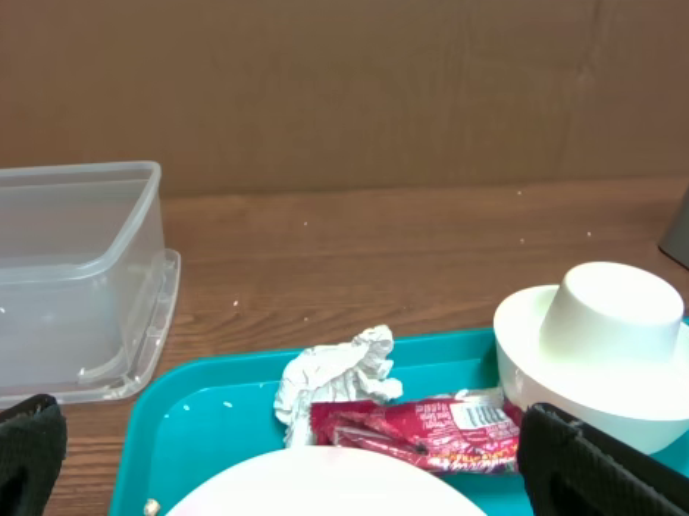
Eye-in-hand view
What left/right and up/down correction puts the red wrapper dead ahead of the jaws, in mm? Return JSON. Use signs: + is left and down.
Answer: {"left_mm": -91, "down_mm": 142}
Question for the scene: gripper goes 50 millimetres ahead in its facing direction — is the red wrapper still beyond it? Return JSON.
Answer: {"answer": true}
